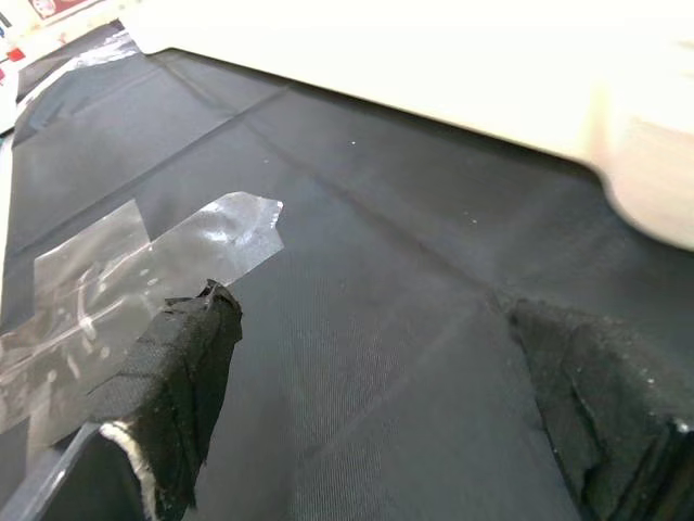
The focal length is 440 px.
From the camera's point of view, is the spot at pixel (100, 295) more than 14 cm away? Write 1 for yes and 0 for no.
1
What is the depth value of the spot at pixel (8, 214) in cm?
It's about 30.2 cm away.
Farther one, the spot at pixel (315, 256) or the spot at pixel (632, 200)?
Farther: the spot at pixel (315, 256)
Camera distance of the spot at pixel (315, 402) in cm?
Depth: 13.1 cm.
What is the distance between the camera and the spot at pixel (635, 249) in cm?
Roughly 13.1 cm from the viewpoint.
How far does the camera sit from the spot at pixel (486, 179) in cm?
It's about 17.0 cm away.
What's the length of the vector from the spot at pixel (632, 200) to the spot at pixel (486, 179) in cm?
Best guess: 5.2 cm.
